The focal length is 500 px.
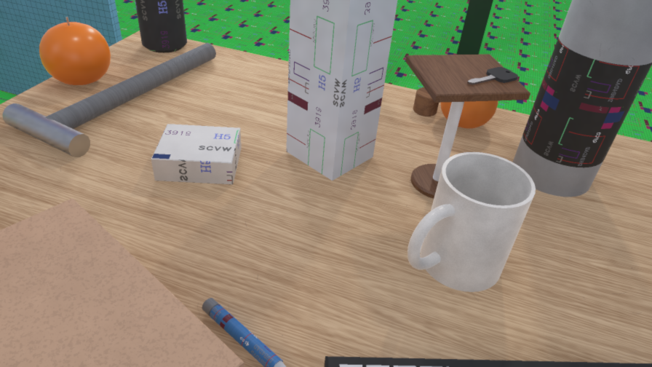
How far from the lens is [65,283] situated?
12.49 inches

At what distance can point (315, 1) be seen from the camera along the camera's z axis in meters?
0.451

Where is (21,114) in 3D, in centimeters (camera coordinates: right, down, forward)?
(-33.9, -7.7, 55.6)

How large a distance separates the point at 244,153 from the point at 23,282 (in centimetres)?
29.0

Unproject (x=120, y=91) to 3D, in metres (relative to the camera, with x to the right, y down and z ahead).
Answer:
(-0.255, -0.114, 0.619)

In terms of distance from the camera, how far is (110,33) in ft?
5.793

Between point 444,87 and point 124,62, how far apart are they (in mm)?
500

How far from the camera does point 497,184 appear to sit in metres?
0.439

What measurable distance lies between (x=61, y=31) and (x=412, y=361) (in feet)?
1.856

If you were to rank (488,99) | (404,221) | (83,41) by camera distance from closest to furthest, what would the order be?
1. (488,99)
2. (404,221)
3. (83,41)

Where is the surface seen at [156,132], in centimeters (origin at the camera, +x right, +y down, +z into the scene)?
(-20.0, -6.0, 59.1)

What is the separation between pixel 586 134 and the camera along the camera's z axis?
1.640 feet

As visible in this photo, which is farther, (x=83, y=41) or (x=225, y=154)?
(x=83, y=41)

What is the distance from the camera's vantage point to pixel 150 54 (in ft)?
2.484

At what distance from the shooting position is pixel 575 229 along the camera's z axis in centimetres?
50.7

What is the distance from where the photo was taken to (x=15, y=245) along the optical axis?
1.115ft

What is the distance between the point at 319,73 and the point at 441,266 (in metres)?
0.214

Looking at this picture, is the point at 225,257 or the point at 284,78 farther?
the point at 284,78

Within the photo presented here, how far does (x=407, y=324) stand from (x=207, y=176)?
0.252 metres

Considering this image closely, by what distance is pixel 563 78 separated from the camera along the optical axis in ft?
1.602

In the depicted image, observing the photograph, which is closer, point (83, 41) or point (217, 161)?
point (217, 161)

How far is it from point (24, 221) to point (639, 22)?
51.9cm

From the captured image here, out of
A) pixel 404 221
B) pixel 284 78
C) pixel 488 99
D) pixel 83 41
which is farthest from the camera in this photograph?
pixel 284 78
